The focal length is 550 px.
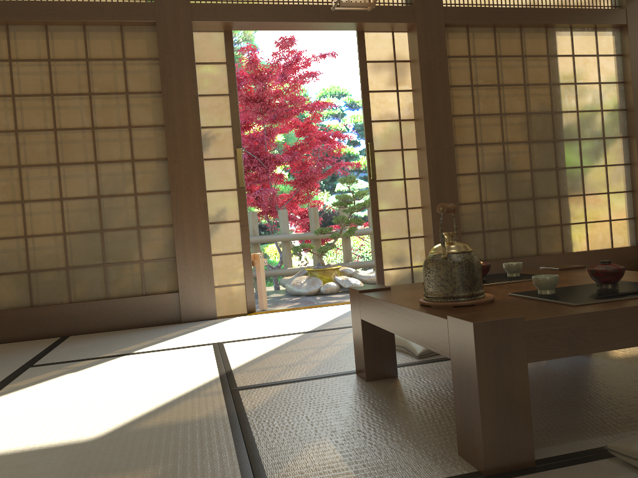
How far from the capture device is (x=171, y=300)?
4.09 meters

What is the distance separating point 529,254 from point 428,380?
124 inches

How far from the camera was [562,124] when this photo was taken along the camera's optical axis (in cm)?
491

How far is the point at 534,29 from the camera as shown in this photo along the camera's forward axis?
4.86 m

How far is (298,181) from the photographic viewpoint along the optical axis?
7.78m

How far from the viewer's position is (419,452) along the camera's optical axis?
1.41m

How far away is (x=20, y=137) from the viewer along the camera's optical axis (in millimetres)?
3915

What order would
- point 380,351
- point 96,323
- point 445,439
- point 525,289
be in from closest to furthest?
1. point 445,439
2. point 525,289
3. point 380,351
4. point 96,323

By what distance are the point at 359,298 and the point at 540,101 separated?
11.8 ft

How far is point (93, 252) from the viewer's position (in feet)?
13.2

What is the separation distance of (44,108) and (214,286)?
5.83ft

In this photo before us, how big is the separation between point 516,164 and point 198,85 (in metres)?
2.76

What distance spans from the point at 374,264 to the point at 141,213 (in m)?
3.76

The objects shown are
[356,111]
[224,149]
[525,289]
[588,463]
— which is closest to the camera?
[588,463]

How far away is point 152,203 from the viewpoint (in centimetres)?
412

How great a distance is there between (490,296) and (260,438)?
0.78 meters

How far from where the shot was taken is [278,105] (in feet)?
23.2

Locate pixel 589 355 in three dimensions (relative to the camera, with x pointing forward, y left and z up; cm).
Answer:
(221, -108, -47)

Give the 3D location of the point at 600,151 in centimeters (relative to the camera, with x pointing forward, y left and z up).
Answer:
(500, -255, 79)

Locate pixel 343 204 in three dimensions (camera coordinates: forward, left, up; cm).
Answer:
(664, -30, 42)

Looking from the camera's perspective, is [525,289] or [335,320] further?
[335,320]

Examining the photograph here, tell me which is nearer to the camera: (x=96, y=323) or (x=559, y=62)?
(x=96, y=323)
